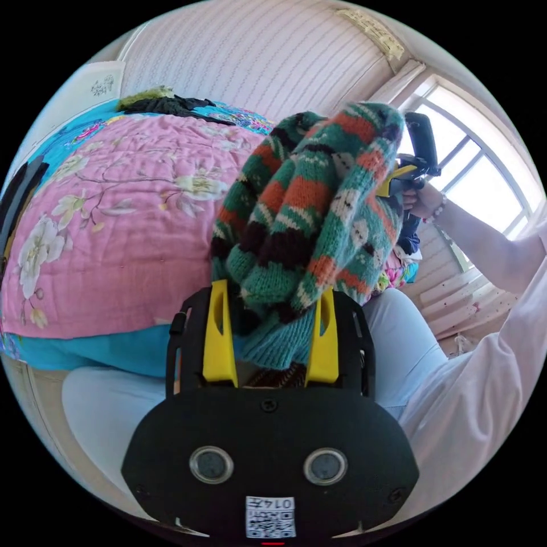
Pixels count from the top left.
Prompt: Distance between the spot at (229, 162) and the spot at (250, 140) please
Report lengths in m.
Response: 0.287m

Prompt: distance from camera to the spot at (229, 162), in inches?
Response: 13.8in

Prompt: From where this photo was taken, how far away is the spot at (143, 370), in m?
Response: 0.142m

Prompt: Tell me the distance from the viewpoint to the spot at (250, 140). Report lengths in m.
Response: 0.498m

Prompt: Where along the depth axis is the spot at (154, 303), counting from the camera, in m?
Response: 0.157m

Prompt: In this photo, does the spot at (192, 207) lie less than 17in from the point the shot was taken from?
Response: yes

